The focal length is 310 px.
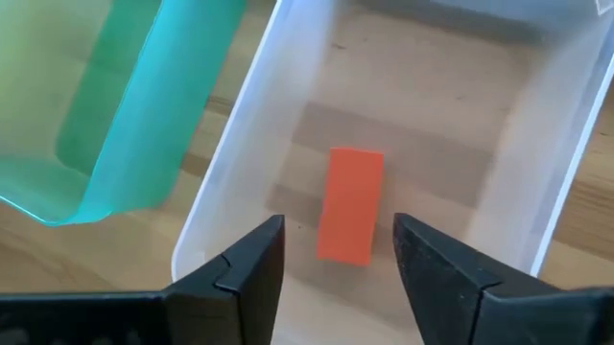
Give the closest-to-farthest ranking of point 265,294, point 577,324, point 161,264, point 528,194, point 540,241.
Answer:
point 577,324
point 265,294
point 540,241
point 528,194
point 161,264

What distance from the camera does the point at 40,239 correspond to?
23.1cm

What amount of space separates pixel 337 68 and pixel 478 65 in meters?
0.082

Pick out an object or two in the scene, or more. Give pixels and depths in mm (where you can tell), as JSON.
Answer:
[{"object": "clear bin", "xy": [537, 163]}, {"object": "thirteenth red block", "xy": [350, 203], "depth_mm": 169}]

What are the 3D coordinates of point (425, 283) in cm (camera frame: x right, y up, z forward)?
(3.0, -2.9, 8.1)

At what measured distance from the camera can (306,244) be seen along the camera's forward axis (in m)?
0.190

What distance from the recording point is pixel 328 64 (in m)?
0.198

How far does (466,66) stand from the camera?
17.9 cm

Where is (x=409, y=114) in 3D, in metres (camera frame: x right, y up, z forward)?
(0.057, 0.035, 0.183)

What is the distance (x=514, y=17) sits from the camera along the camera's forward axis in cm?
16.2

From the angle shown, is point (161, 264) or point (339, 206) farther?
point (161, 264)

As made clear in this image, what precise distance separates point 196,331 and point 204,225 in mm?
103

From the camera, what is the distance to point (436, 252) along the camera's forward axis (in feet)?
0.246

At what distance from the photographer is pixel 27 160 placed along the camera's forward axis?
24.1cm

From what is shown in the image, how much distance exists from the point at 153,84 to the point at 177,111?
0.029 meters

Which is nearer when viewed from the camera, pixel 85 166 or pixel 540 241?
pixel 540 241

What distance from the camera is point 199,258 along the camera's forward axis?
0.144 m

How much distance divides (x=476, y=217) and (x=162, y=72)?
18.6 cm
